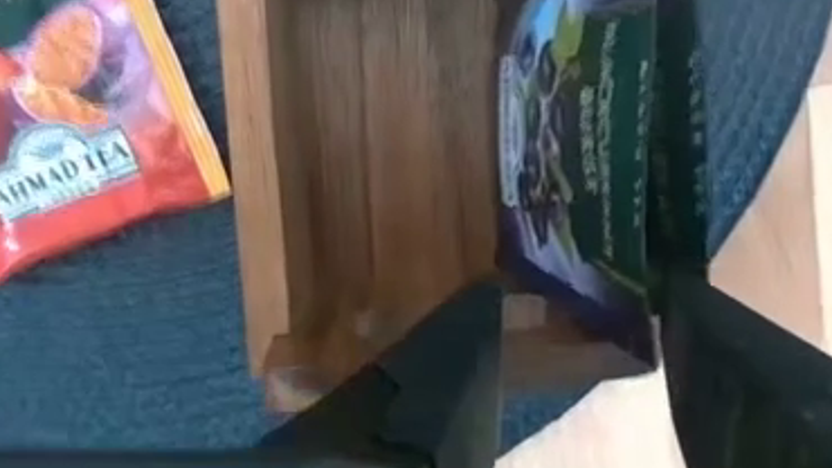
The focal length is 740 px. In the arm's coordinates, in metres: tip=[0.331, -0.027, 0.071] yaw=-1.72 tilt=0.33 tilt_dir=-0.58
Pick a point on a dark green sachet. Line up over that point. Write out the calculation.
Dark green sachet: at (585, 160)
Going straight down, the gripper lands at: (552, 296)
Offset right in the image ≈ 0.003 m
Offset up in the image ≈ 0.025 m
Image right, in the arm's axes = (cos(yaw), sin(yaw)) = (cos(-1.72), sin(-1.72)) = (-0.149, -0.989)
Image up, in the arm's axes = (-sin(yaw), cos(yaw)) = (0.989, -0.149)
Move = offset right * image right + offset up * image up = 0.003 * (-0.149, -0.989) + 0.025 * (0.989, -0.149) = (0.024, -0.007) m
Target = tip + move = (0.331, -0.027) + (0.024, -0.007) = (0.355, -0.034) m
Distance to move = sqrt(0.024^2 + (-0.007)^2) = 0.025 m
Already lined up (within 0.02 m)? 0.025 >= 0.02, so no
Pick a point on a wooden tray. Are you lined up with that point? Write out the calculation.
Wooden tray: at (333, 138)
Going straight down, the gripper lands at: (552, 296)
Offset right in the image ≈ -0.043 m
Offset up in the image ≈ 0.029 m
Image right, in the arm's axes = (cos(yaw), sin(yaw)) = (cos(-1.72), sin(-1.72)) = (-0.149, -0.989)
Image up, in the arm's axes = (-sin(yaw), cos(yaw)) = (0.989, -0.149)
Move = offset right * image right + offset up * image up = -0.043 * (-0.149, -0.989) + 0.029 * (0.989, -0.149) = (0.035, 0.038) m
Target = tip + move = (0.331, -0.027) + (0.035, 0.038) = (0.366, 0.011) m
Distance to move = sqrt(0.035^2 + 0.038^2) = 0.052 m
Lined up (within 0.02 m)? 0.052 >= 0.02, so no
